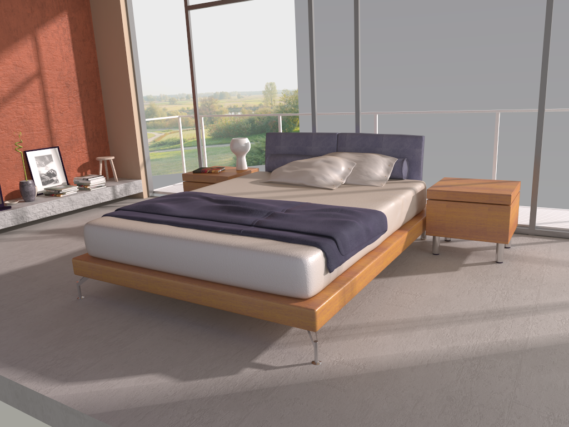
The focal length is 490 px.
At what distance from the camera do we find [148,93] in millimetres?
22573

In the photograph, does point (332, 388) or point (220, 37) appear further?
point (220, 37)

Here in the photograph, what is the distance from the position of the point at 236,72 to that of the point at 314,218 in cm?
2181

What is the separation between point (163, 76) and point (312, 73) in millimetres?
18964

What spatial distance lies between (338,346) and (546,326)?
1.22 m

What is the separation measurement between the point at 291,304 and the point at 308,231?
1.58ft

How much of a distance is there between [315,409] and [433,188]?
2326 millimetres

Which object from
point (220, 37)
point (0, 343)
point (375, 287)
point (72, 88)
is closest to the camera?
point (0, 343)

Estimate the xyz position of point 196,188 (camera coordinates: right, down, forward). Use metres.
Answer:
(-0.94, -0.27, 5.26)

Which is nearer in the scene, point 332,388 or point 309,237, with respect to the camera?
point 332,388

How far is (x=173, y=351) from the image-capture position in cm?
278

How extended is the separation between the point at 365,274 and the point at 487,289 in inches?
37.9

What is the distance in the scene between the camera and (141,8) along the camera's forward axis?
71.3 feet

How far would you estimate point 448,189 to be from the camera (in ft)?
12.8

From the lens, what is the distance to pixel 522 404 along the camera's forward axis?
218 cm

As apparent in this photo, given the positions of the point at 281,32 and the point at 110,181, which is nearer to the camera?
the point at 110,181

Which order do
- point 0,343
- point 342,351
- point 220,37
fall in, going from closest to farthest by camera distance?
point 342,351 < point 0,343 < point 220,37

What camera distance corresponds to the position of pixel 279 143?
516 cm

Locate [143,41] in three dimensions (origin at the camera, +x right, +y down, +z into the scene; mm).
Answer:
(-6301, -7667, 22041)

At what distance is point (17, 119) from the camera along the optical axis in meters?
5.88

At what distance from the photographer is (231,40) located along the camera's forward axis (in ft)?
76.4

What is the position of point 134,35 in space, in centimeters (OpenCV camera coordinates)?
(-198, -234, 650)

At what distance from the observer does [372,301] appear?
330 cm
